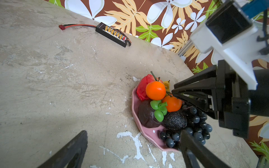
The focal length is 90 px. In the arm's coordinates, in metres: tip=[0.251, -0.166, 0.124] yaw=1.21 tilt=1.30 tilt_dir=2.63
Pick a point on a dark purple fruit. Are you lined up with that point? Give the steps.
Dark purple fruit: pixel (147, 114)
Spot straight below the gripper: (103, 157)
Error right in the image ≈ 0.063 m
Error up in the image ≈ 0.065 m
Image right, in the arm's axes = (cos(yaw), sin(yaw)) = (cos(1.21), sin(1.21)) = (0.353, 0.936)
Image up, in the arm's axes = (-sin(yaw), cos(yaw)) = (-0.936, 0.353)
Move = error right × image right + error up × image up = 0.063 × (0.353, 0.936) + 0.065 × (-0.936, 0.353) = (-0.039, 0.082) m
New position = tip + move = (0.251, -0.166) + (-0.039, 0.082) = (0.212, -0.084) m
Length of the move = √((-0.039)² + 0.082²) = 0.091 m
Lined up (within 0.02 m)? 0.091 ≥ 0.02, so no
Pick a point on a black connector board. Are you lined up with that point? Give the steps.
Black connector board: pixel (112, 34)
Spot straight below the gripper: (103, 157)
Error right in the image ≈ -0.063 m (as if seen from straight overhead; perspective puts the point's pixel right of the landing spot)
Error up in the image ≈ 0.397 m
Image right, in the arm's axes = (cos(yaw), sin(yaw)) = (cos(1.21), sin(1.21)) = (0.353, 0.936)
Image up, in the arm's axes = (-sin(yaw), cos(yaw)) = (-0.936, 0.353)
Move = error right × image right + error up × image up = -0.063 × (0.353, 0.936) + 0.397 × (-0.936, 0.353) = (-0.394, 0.081) m
New position = tip + move = (0.251, -0.166) + (-0.394, 0.081) = (-0.143, -0.085) m
Length of the move = √((-0.394)² + 0.081²) = 0.402 m
Lined up (within 0.02 m)? 0.402 ≥ 0.02, so no
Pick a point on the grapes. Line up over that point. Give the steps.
Grapes: pixel (195, 131)
Spot straight below the gripper: (103, 157)
Error right in the image ≈ 0.187 m
Error up in the image ≈ 0.051 m
Image right, in the arm's axes = (cos(yaw), sin(yaw)) = (cos(1.21), sin(1.21)) = (0.353, 0.936)
Image up, in the arm's axes = (-sin(yaw), cos(yaw)) = (-0.936, 0.353)
Move = error right × image right + error up × image up = 0.187 × (0.353, 0.936) + 0.051 × (-0.936, 0.353) = (0.018, 0.193) m
New position = tip + move = (0.251, -0.166) + (0.018, 0.193) = (0.269, 0.027) m
Length of the move = √(0.018² + 0.193²) = 0.194 m
Lined up already (within 0.02 m)? 0.194 ≥ 0.02, so no
